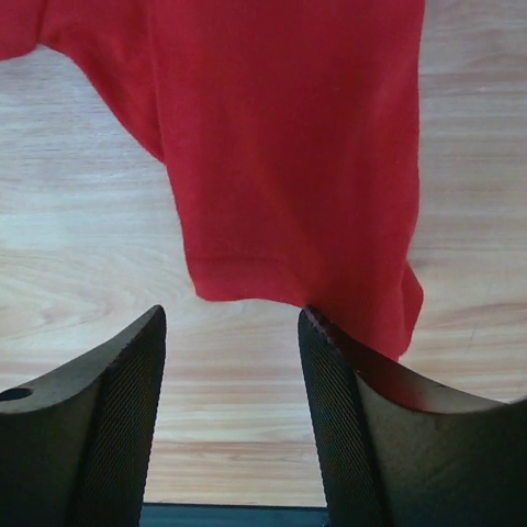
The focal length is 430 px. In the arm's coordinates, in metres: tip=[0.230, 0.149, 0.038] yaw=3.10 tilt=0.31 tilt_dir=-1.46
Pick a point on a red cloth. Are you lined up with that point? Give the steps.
Red cloth: pixel (276, 107)
Where the gripper would land: (235, 291)
Gap right in the picture: about 0.012 m
Gap up in the picture: about 0.069 m
Picture right, in the arm's axes = (cos(yaw), sin(yaw)) = (cos(3.10), sin(3.10)) = (-0.999, 0.042)
Picture up, in the arm's axes = (-sin(yaw), cos(yaw)) = (-0.042, -0.999)
Move = gap right * picture right + gap up * picture up = 0.012 * (-0.999, 0.042) + 0.069 * (-0.042, -0.999) = (-0.015, -0.068) m
New position = tip + move = (0.230, 0.149) + (-0.015, -0.068) = (0.215, 0.081) m
Length of the move = sqrt((-0.015)^2 + (-0.068)^2) = 0.070 m
Lined up (within 0.02 m)? 0.070 >= 0.02, so no
